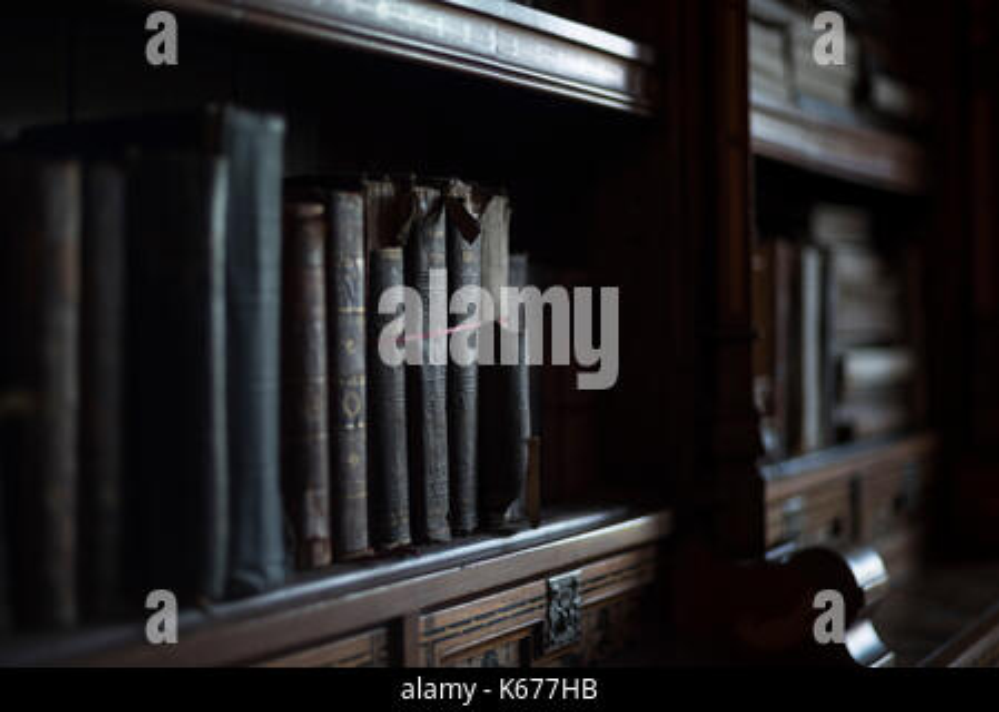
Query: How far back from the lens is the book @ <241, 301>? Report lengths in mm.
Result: Close to 955 mm.
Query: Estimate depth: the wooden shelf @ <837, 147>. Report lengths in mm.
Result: Approximately 1571 mm.
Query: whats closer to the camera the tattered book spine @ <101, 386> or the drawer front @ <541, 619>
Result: It looks like the tattered book spine is nearer.
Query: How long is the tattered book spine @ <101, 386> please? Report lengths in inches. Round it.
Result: Probably 11 in.
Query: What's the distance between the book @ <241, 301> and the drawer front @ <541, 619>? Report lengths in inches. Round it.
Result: It's about 15 in.
